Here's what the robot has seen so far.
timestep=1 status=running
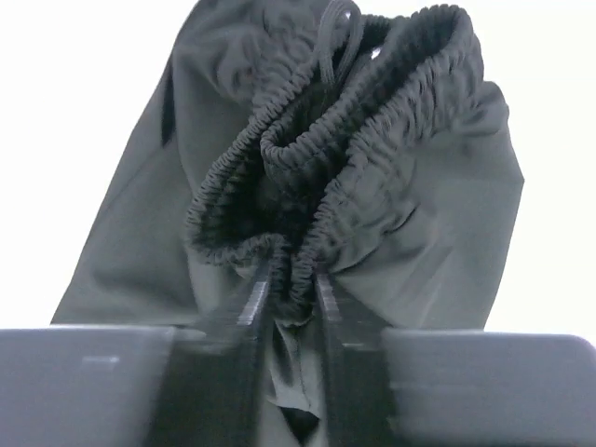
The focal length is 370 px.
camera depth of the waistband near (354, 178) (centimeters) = 13.0
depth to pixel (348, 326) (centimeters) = 8.3
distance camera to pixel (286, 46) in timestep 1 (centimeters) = 15.6
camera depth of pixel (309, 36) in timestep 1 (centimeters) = 15.3
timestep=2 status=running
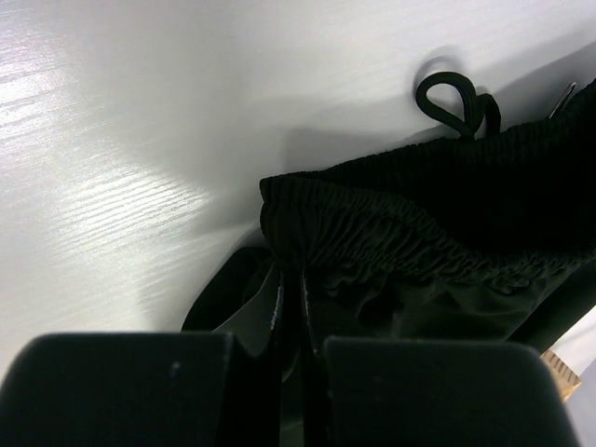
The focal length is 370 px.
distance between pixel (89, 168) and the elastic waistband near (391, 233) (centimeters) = 11.9
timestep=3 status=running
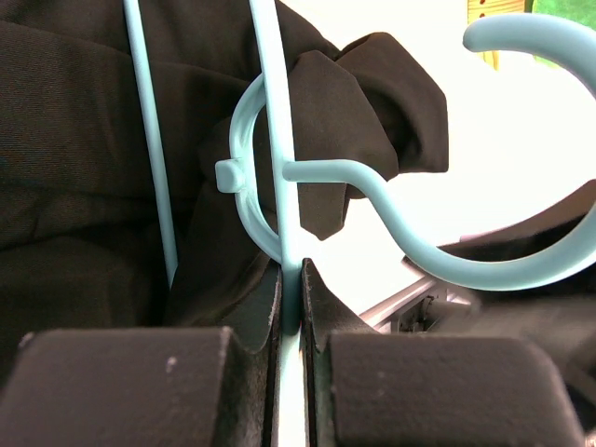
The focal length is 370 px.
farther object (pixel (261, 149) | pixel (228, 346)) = pixel (261, 149)
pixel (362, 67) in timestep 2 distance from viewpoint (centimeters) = 13.7
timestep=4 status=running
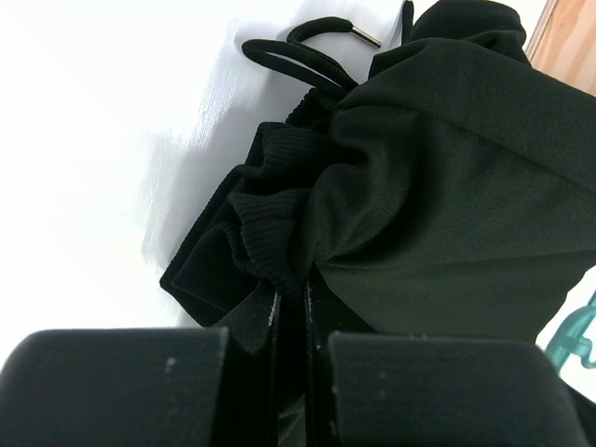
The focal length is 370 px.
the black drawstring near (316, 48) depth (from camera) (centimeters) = 16.6
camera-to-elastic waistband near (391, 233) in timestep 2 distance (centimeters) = 15.8
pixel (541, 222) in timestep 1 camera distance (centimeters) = 26.6
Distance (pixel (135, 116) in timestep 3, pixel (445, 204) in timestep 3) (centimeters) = 48.3
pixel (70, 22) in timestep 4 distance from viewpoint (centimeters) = 12.3
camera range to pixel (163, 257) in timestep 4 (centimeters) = 16.6
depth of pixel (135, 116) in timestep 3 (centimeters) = 18.1
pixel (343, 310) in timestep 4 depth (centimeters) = 9.5
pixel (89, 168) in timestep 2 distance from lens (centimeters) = 12.2
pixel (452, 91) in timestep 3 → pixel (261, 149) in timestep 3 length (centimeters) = 48.5
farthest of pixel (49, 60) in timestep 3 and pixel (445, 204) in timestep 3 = pixel (445, 204) in timestep 3
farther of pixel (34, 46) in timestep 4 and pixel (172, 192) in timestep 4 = pixel (172, 192) in timestep 4
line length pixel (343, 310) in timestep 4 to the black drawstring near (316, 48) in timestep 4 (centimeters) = 12.5
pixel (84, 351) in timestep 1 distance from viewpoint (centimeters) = 3.4
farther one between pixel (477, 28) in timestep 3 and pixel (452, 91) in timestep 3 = pixel (452, 91) in timestep 3
